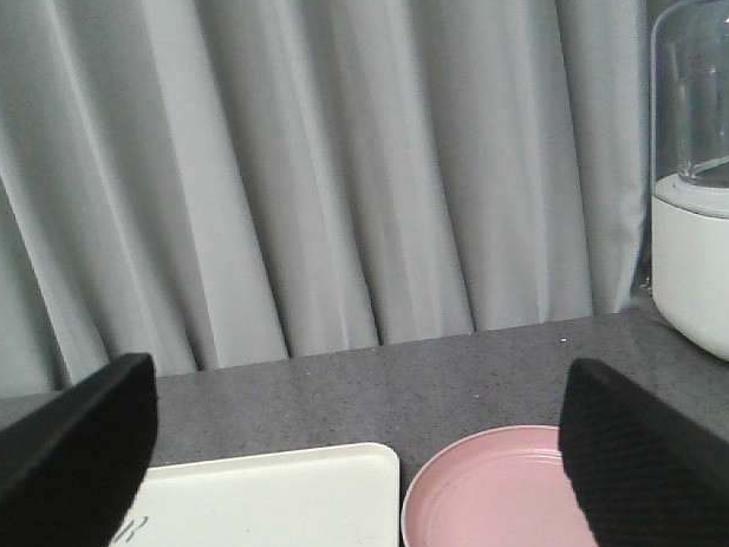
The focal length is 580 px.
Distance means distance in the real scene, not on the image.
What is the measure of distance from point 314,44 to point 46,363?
59.0 cm

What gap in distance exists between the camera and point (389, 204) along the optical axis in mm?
750

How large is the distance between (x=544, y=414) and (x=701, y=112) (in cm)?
37.7

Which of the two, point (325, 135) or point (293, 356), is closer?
point (325, 135)

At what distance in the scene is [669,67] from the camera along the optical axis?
0.646 metres

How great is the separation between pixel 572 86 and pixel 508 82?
0.252 feet

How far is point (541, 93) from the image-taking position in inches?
26.55

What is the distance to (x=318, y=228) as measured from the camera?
0.760m

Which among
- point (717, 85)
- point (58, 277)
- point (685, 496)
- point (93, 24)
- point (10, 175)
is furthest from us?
point (58, 277)

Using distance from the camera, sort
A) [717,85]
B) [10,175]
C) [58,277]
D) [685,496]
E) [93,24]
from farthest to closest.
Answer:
[58,277], [10,175], [93,24], [717,85], [685,496]

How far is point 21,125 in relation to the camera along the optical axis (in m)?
0.729

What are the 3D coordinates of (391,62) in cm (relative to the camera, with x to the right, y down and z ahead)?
(3.2, -24.9, 68.3)

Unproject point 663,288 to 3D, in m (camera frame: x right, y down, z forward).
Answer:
(0.337, 0.017, 0.668)

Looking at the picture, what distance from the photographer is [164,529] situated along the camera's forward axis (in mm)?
533

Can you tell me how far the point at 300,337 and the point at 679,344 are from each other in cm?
47.0

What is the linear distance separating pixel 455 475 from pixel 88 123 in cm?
57.0

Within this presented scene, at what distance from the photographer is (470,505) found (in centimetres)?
48.9

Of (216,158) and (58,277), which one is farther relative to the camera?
(58,277)

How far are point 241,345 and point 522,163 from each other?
0.444 m

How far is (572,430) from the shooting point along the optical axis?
0.120 m

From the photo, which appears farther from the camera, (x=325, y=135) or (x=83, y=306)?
(x=83, y=306)

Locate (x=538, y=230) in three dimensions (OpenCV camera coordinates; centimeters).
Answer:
(21.9, -5.4, 74.0)

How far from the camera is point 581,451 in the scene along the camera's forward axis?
0.115 metres
